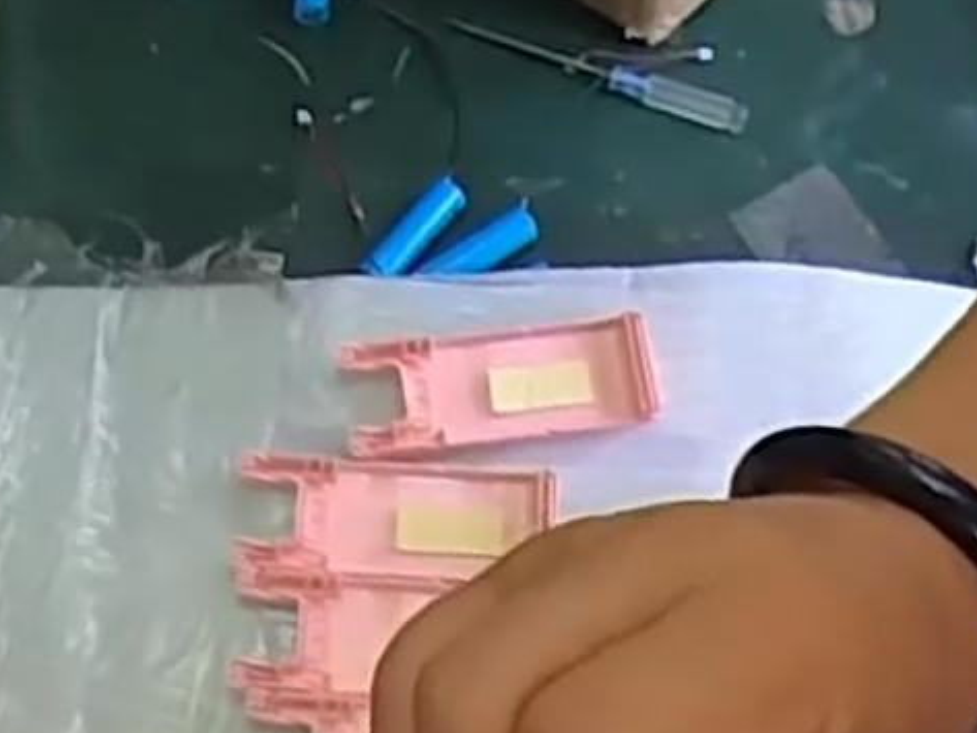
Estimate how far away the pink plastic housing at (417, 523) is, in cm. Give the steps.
Opposite edges: (243, 479), (554, 499)
Actual span ≈ 10.2 cm
Span in pixels = √((554 - 243)² + (499 - 479)²) = 312 px
Focal length ≈ 1510 px
Depth = focal length × actual span / span in pixels = 1510 × 10.2 / 312 = 49.4 cm
